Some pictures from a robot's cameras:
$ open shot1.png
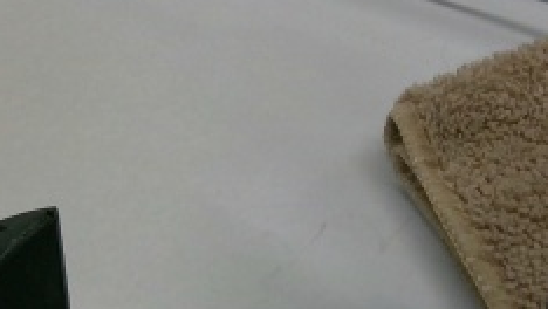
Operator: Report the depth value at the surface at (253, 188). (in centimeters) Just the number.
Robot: 16.7
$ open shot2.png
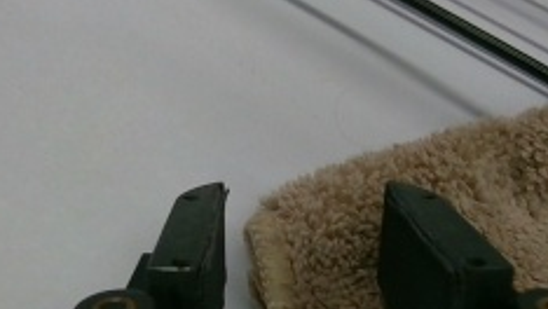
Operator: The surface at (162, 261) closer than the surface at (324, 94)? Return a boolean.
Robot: True
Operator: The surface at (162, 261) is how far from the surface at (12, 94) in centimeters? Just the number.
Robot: 10.0
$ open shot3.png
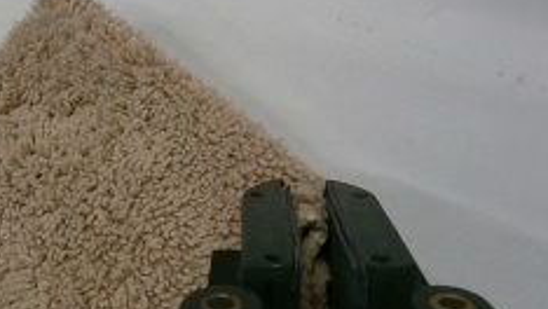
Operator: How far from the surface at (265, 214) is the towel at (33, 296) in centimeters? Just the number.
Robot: 4.9
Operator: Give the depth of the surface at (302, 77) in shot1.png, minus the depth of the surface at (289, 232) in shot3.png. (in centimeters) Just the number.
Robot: 11.9
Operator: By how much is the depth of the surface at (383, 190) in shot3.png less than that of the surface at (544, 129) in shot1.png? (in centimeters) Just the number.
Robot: 2.7
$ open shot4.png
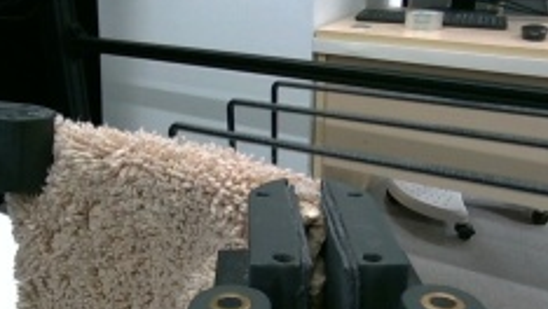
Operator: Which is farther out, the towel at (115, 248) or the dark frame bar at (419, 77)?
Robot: dark frame bar
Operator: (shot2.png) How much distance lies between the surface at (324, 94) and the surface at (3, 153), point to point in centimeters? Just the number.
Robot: 9.2
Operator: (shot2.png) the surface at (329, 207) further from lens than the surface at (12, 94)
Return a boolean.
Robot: False
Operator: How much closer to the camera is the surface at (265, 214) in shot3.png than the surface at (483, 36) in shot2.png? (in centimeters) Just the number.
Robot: 8.8
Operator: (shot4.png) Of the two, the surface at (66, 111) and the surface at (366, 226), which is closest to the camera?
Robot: surface at (366, 226)
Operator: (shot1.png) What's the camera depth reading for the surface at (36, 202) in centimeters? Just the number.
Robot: 17.3
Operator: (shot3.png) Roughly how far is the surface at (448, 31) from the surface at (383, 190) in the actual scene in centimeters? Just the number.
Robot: 5.1
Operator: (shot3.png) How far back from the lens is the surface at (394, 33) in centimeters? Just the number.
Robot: 14.5
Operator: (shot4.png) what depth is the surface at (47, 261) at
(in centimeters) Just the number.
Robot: 16.1
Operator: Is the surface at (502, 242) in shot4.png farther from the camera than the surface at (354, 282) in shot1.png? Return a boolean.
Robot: True
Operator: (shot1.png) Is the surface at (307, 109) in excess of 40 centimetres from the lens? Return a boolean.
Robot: False
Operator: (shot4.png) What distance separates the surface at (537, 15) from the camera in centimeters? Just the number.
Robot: 164.9
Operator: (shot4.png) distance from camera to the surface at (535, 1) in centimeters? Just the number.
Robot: 159.9
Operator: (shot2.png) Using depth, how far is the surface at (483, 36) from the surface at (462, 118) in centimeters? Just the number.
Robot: 3.4
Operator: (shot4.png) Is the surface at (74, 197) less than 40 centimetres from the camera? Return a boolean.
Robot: True
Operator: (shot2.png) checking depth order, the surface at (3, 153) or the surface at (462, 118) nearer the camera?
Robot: surface at (3, 153)
